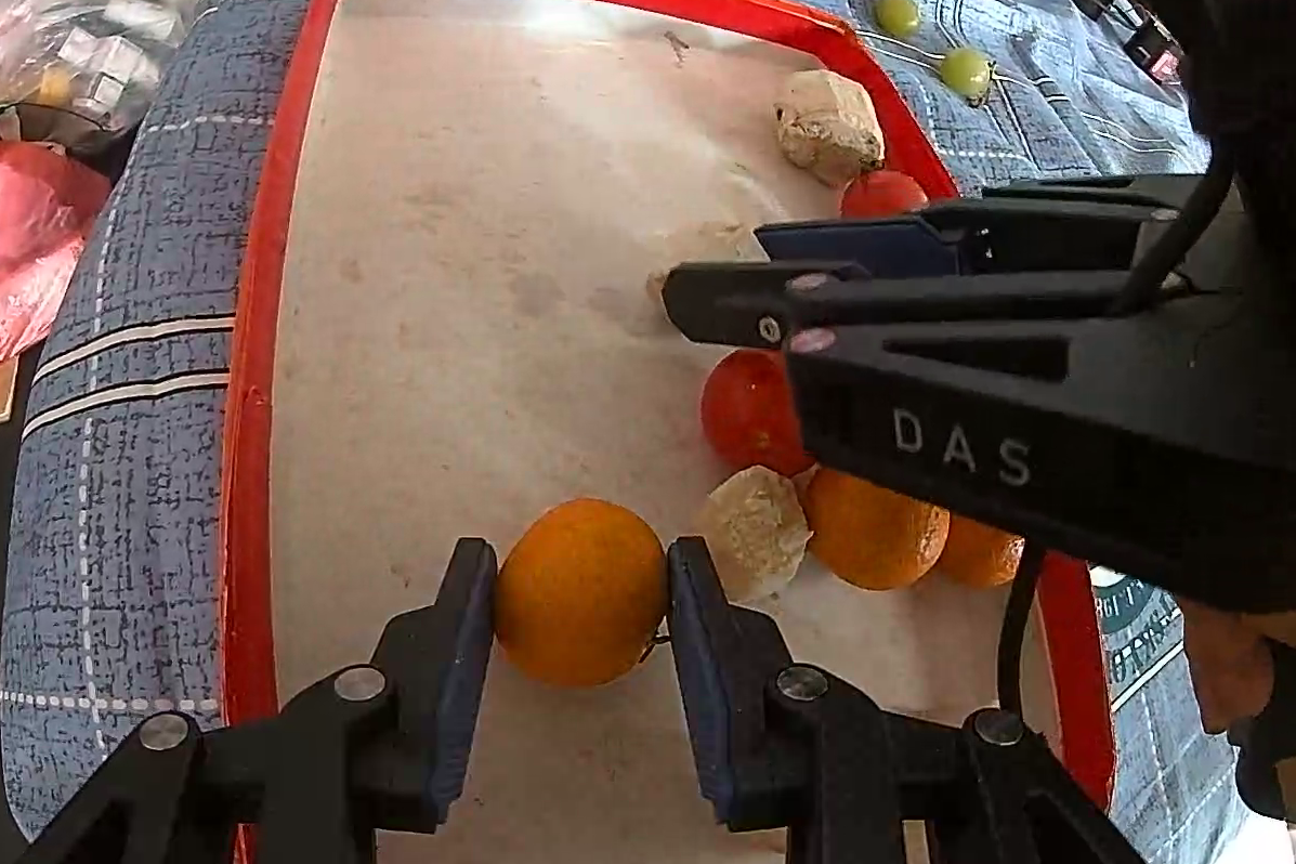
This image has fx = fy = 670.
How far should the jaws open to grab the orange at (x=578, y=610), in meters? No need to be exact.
The orange at (x=578, y=610) measures 0.03 meters across.

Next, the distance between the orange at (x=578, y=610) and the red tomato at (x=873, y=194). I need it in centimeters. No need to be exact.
distance from the orange at (x=578, y=610) to the red tomato at (x=873, y=194) is roughly 16 centimeters

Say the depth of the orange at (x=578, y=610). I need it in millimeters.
The orange at (x=578, y=610) has a depth from the camera of 106 millimeters.

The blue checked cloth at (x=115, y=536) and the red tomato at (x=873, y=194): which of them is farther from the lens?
As for the blue checked cloth at (x=115, y=536) and the red tomato at (x=873, y=194), the farther away is the red tomato.

